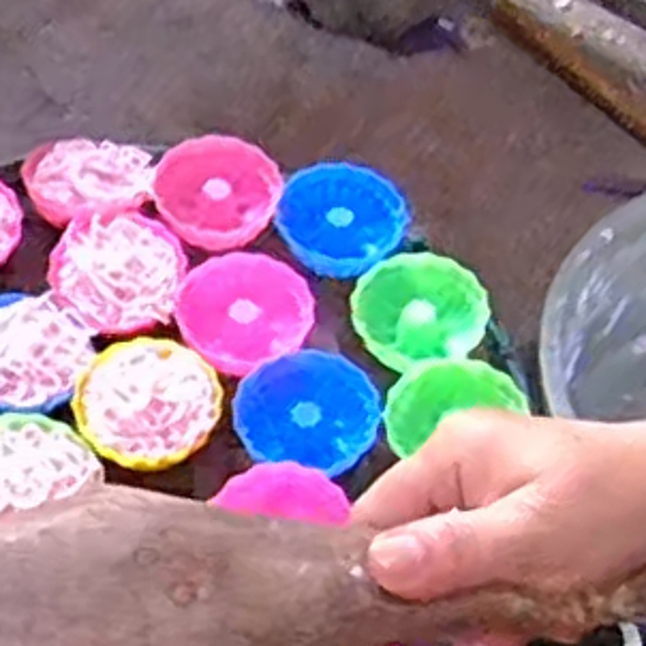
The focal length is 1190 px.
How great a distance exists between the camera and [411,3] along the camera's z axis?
124.2 cm

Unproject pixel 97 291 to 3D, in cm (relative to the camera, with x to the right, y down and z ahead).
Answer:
(-10.3, -1.4, 54.4)

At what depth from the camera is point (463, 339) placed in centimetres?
55.6

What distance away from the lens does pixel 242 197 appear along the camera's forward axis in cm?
60.5

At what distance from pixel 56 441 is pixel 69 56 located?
83.4 cm

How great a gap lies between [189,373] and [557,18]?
962mm

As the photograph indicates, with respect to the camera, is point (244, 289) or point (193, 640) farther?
point (244, 289)

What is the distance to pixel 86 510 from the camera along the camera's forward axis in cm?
31.3

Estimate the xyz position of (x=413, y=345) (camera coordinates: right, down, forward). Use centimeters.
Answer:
(4.3, 1.1, 56.7)

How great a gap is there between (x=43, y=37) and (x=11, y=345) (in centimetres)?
81.5

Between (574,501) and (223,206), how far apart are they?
12.23 inches

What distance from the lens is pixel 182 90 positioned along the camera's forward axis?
1.206 metres

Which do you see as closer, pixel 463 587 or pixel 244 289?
pixel 463 587

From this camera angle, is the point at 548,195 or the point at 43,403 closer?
the point at 43,403

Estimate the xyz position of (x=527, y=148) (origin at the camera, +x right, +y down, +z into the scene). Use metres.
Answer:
(0.201, -0.171, 1.184)

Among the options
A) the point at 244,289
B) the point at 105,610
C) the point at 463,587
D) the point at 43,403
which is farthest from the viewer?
the point at 244,289

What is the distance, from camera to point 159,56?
48.89 inches

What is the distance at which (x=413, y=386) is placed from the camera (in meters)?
0.526

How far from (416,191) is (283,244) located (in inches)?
24.32

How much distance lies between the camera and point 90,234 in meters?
0.559

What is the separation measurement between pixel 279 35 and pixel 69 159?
696 millimetres

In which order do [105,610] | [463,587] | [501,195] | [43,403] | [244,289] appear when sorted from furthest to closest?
[501,195]
[244,289]
[43,403]
[463,587]
[105,610]

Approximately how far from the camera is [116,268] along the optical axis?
0.549 meters
